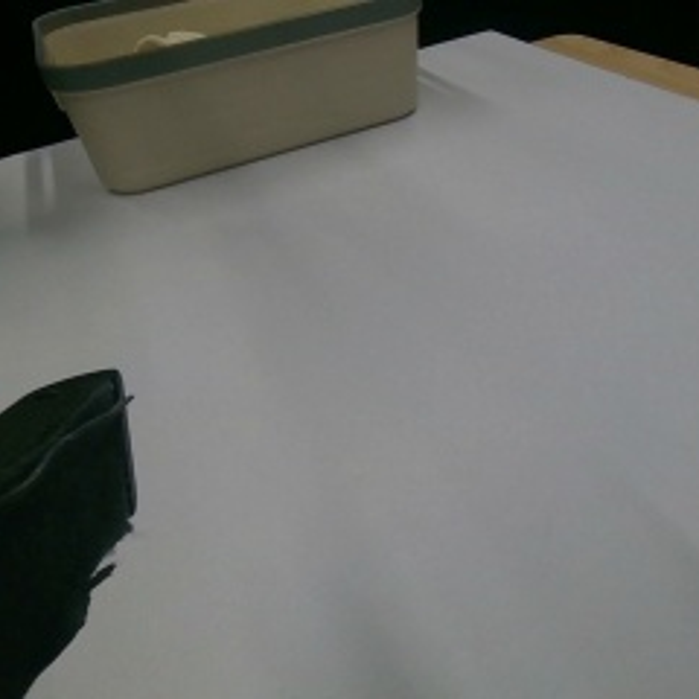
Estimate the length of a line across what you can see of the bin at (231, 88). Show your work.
Physical span ≈ 24.7 cm
Opposite edges: (53, 97), (415, 97)
Apparent span = 415 − 53 = 362 px
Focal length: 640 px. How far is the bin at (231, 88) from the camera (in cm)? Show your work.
Distance = focal length × physical span ÷ apparent span = 640 × 24.7 ÷ 362 = 43.7 cm
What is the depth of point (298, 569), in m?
0.21
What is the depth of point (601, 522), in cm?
20.8
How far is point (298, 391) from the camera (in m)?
0.27
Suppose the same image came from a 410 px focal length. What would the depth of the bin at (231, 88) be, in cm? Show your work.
Distance = focal length × physical span ÷ apparent span = 410 × 24.7 ÷ 362 = 28.0 cm
